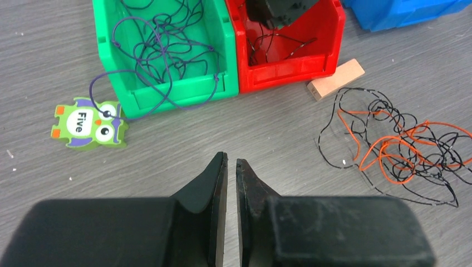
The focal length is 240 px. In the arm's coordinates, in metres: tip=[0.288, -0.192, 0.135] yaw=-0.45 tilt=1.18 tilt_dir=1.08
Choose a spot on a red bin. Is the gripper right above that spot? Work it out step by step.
Red bin: at (273, 69)
Going straight down, the gripper lands at: (219, 184)
Offset right in the image ≈ 0.053 m
Offset up in the image ≈ 0.118 m
Image right, in the arm's axes = (cos(yaw), sin(yaw)) = (cos(-0.45), sin(-0.45)) = (0.900, -0.435)
Image up, in the arm's axes = (-sin(yaw), cos(yaw)) = (0.435, 0.900)
Move = offset right · image right + offset up · image up = 0.053 · (0.900, -0.435) + 0.118 · (0.435, 0.900) = (0.099, 0.083) m
Target = tip + move = (0.288, -0.192) + (0.099, 0.083) = (0.387, -0.109) m
Length of the move = √(0.099² + 0.083²) = 0.129 m
Lined up (within 0.02 m)? 0.129 ≥ 0.02, so no
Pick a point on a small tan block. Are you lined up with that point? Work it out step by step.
Small tan block: at (321, 86)
Going straight down, the gripper lands at: (219, 184)
Offset right in the image ≈ 0.123 m
Offset up in the image ≈ 0.118 m
Image right, in the arm's axes = (cos(yaw), sin(yaw)) = (cos(-0.45), sin(-0.45)) = (0.900, -0.435)
Image up, in the arm's axes = (-sin(yaw), cos(yaw)) = (0.435, 0.900)
Move = offset right · image right + offset up · image up = 0.123 · (0.900, -0.435) + 0.118 · (0.435, 0.900) = (0.162, 0.053) m
Target = tip + move = (0.288, -0.192) + (0.162, 0.053) = (0.450, -0.139) m
Length of the move = √(0.162² + 0.053²) = 0.170 m
Lined up (within 0.02 m)? 0.170 ≥ 0.02, so no
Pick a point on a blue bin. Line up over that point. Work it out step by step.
Blue bin: at (380, 14)
Going straight down, the gripper lands at: (219, 184)
Offset right in the image ≈ 0.196 m
Offset up in the image ≈ 0.208 m
Image right, in the arm's axes = (cos(yaw), sin(yaw)) = (cos(-0.45), sin(-0.45)) = (0.900, -0.435)
Image up, in the arm's axes = (-sin(yaw), cos(yaw)) = (0.435, 0.900)
Move = offset right · image right + offset up · image up = 0.196 · (0.900, -0.435) + 0.208 · (0.435, 0.900) = (0.267, 0.102) m
Target = tip + move = (0.288, -0.192) + (0.267, 0.102) = (0.555, -0.090) m
Length of the move = √(0.267² + 0.102²) = 0.286 m
Lined up to begin with (within 0.02 m)? 0.286 ≥ 0.02, so no
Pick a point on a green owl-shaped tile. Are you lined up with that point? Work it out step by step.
Green owl-shaped tile: at (87, 128)
Going straight down, the gripper lands at: (219, 184)
Offset right in the image ≈ -0.137 m
Offset up in the image ≈ 0.052 m
Image right, in the arm's axes = (cos(yaw), sin(yaw)) = (cos(-0.45), sin(-0.45)) = (0.900, -0.435)
Image up, in the arm's axes = (-sin(yaw), cos(yaw)) = (0.435, 0.900)
Move = offset right · image right + offset up · image up = -0.137 · (0.900, -0.435) + 0.052 · (0.435, 0.900) = (-0.101, 0.106) m
Target = tip + move = (0.288, -0.192) + (-0.101, 0.106) = (0.187, -0.086) m
Length of the move = √((-0.101)² + 0.106²) = 0.146 m
Lined up (within 0.02 m)? 0.146 ≥ 0.02, so no
